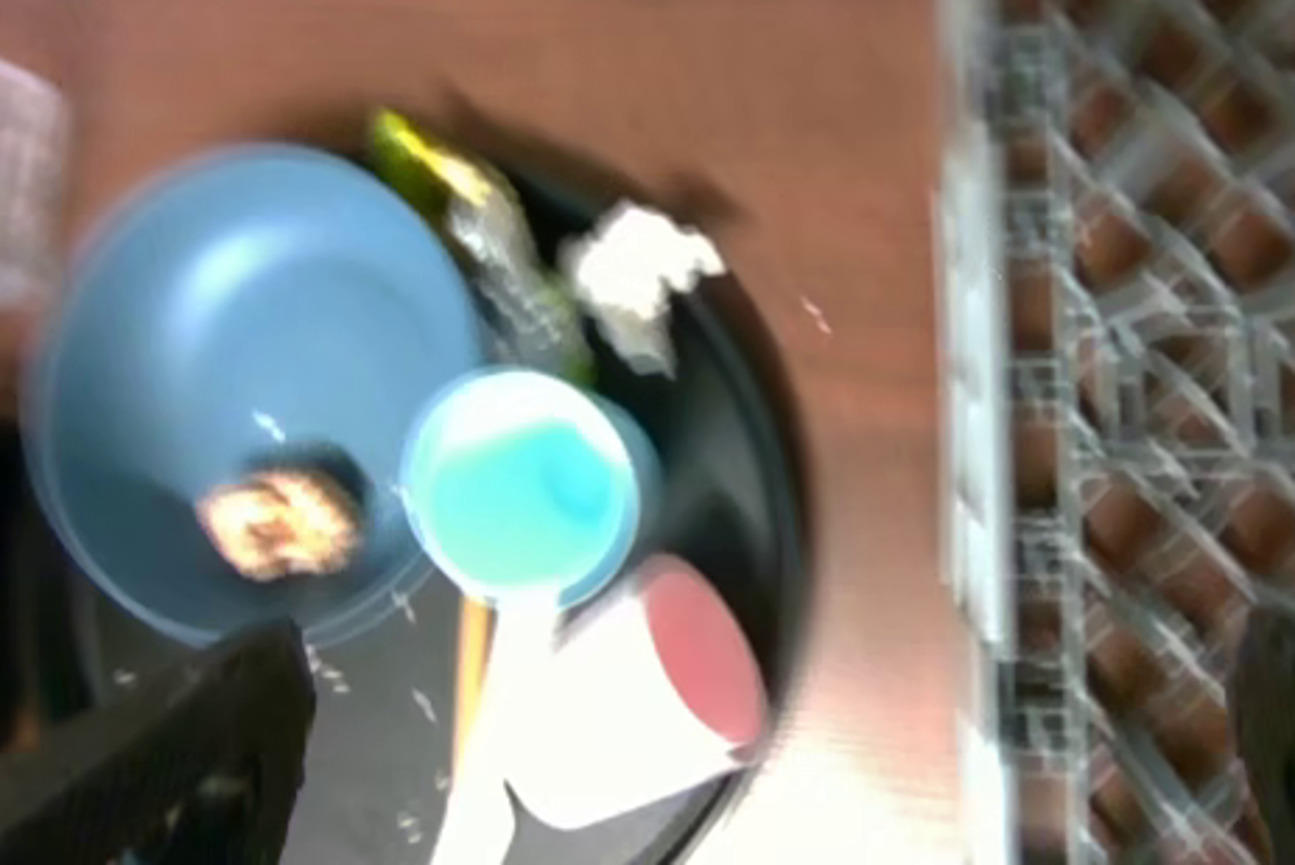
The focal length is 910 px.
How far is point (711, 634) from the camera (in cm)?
35.3
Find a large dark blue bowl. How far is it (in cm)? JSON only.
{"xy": [258, 334], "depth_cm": 41.5}
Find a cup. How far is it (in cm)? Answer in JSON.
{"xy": [644, 723], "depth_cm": 31.1}
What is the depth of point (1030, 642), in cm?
35.4
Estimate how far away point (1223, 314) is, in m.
0.35
